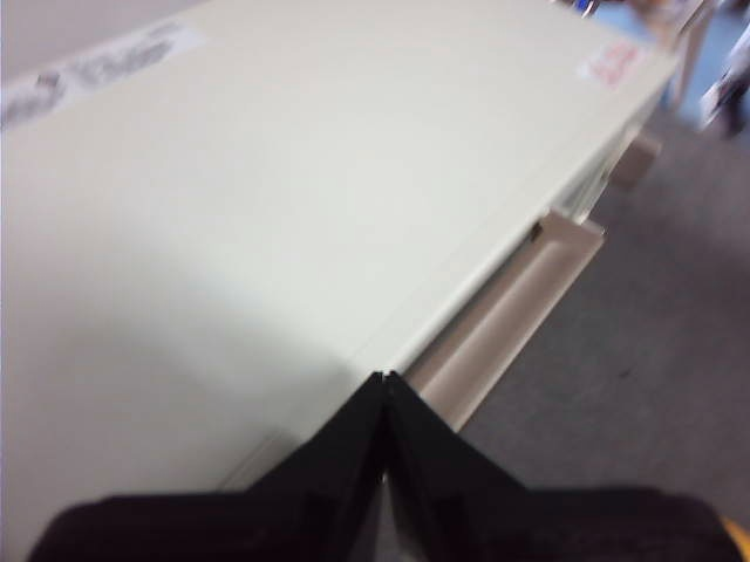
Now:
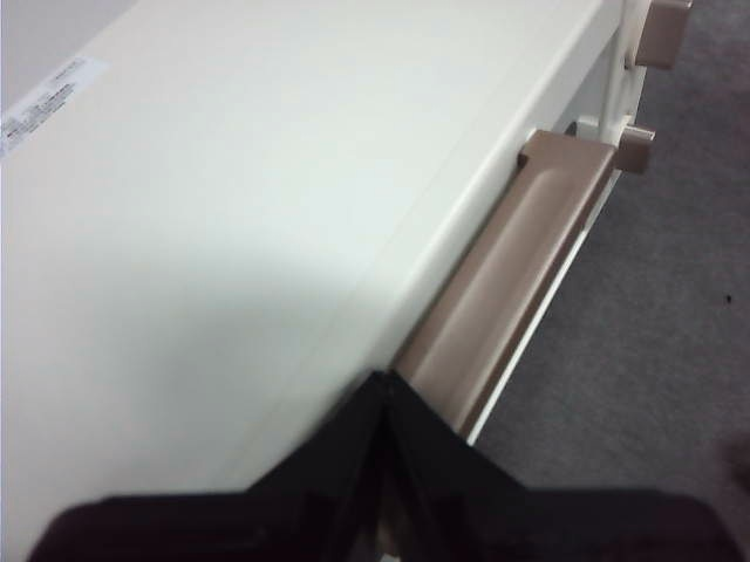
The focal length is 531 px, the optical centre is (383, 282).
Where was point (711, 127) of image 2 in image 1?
[634, 236]
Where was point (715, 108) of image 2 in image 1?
[639, 222]
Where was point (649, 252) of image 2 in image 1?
[572, 322]
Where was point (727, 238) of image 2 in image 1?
[631, 326]
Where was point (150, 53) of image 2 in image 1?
[244, 47]
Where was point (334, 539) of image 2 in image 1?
on the gripper
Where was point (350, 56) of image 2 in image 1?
[425, 108]
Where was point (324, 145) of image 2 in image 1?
[400, 171]
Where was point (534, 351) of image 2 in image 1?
hidden
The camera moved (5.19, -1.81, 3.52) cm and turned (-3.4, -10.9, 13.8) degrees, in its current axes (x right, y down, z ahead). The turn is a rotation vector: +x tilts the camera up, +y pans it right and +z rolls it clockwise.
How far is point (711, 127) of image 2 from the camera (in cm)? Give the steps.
Match in image 1: (634, 236)
Lens distortion: small
Corrected for the turn = (634, 236) rotated by (3.4, 10.9, -13.8) degrees = (749, 117)
Disparity in x = 749 − 711 = 38 px
Pixels from centre = 749 − 383 = 366 px
Depth = (focal length × move right − pixels from centre × move ahead) ÷ disparity = (531 × 5.19 − 366 × 3.52) ÷ 38 = (2755.89 − 1288.32) ÷ 38 = 1467.57 ÷ 38 = 38.6 cm
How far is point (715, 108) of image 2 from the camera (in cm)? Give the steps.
Match in image 1: (639, 222)
Lens distortion: small
Corrected for the turn = (639, 222) rotated by (3.4, 10.9, -13.8) degrees = (751, 100)
Disparity in x = 751 − 715 = 36 px
Pixels from centre = 751 − 383 = 368 px
Depth = (focal length × move right − pixels from centre × move ahead) ÷ disparity = (531 × 5.19 − 368 × 3.52) ÷ 36 = (2755.89 − 1295.36) ÷ 36 = 1460.53 ÷ 36 = 40.6 cm
